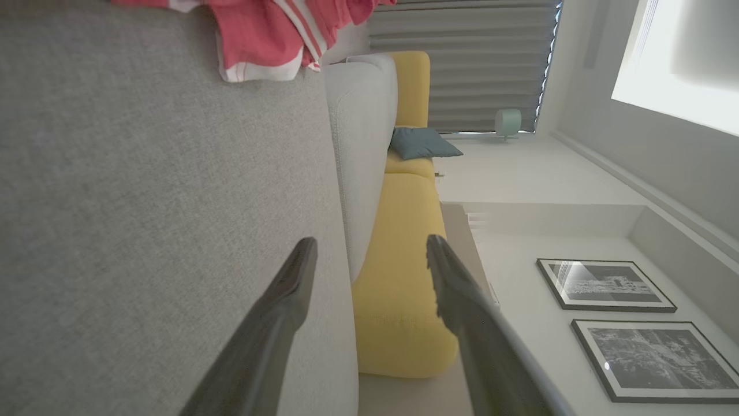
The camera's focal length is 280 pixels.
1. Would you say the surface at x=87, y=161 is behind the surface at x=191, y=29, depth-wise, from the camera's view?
no
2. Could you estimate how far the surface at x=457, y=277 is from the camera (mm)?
84 mm
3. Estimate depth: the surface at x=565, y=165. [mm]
2653 mm
